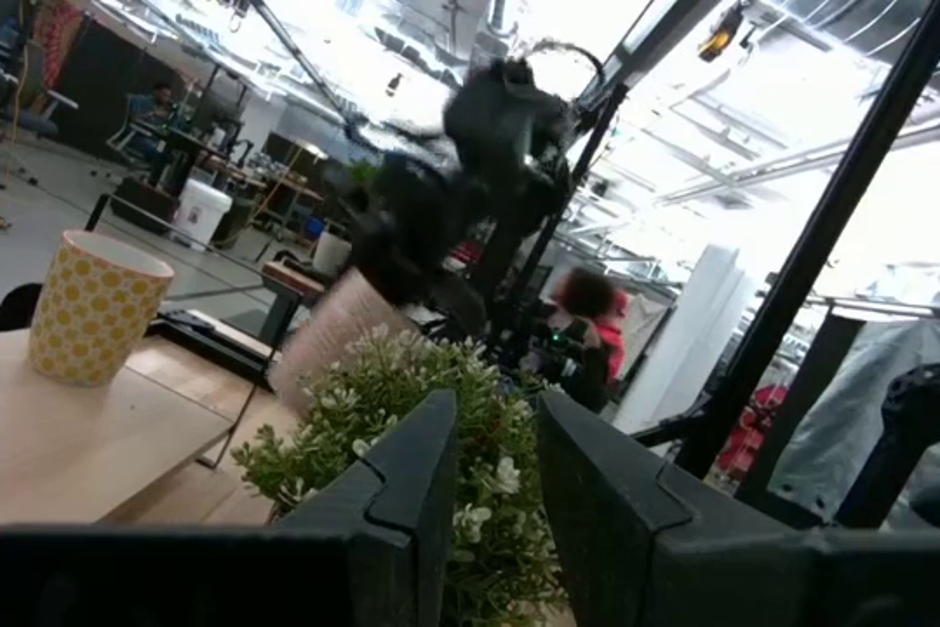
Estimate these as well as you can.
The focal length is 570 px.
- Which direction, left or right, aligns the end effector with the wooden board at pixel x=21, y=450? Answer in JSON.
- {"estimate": "left"}
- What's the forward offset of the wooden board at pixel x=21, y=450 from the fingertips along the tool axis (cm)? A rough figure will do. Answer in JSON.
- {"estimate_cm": 20}
